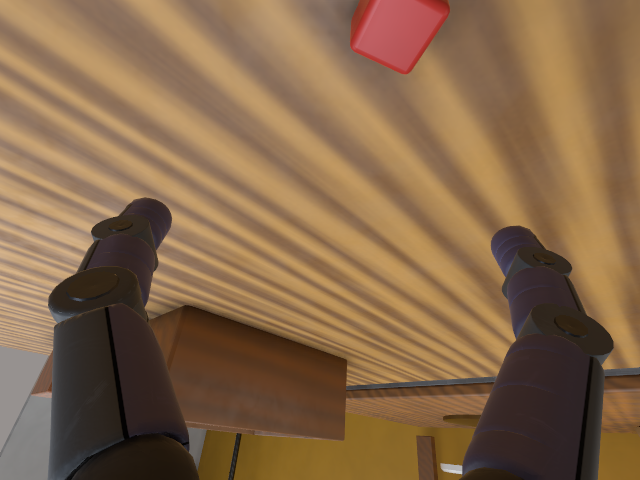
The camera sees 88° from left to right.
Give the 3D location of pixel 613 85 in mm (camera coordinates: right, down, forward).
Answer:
(177, -93, 200)

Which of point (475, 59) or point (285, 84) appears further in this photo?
point (285, 84)

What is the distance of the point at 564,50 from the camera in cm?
18.5

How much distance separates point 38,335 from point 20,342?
0.180 metres

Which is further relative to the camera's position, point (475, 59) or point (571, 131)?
point (571, 131)

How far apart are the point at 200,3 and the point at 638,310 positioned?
0.626m

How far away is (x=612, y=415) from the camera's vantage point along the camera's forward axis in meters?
1.088

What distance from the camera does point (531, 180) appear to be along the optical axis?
27.1cm

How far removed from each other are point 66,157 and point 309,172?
0.215 meters

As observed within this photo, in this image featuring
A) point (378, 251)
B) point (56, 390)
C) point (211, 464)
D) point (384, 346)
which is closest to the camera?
point (56, 390)

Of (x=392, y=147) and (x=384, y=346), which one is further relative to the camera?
(x=384, y=346)

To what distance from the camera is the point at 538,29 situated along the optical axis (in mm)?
178

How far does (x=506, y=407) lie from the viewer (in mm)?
64

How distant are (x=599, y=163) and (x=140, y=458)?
32.4cm

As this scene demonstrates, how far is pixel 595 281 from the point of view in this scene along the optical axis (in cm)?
40.4

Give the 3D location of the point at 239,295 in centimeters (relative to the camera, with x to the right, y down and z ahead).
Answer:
(-13.0, 9.0, 53.7)

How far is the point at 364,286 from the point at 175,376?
1.117ft

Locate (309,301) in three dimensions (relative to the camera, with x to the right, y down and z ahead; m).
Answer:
(-0.017, 0.099, 0.534)

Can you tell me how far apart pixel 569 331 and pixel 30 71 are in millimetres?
322

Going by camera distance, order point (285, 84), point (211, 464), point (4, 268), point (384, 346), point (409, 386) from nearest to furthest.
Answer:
point (285, 84) < point (4, 268) < point (384, 346) < point (409, 386) < point (211, 464)

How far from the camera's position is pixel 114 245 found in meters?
0.100

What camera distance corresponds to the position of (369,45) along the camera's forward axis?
163 mm

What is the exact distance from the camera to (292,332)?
2.257 feet
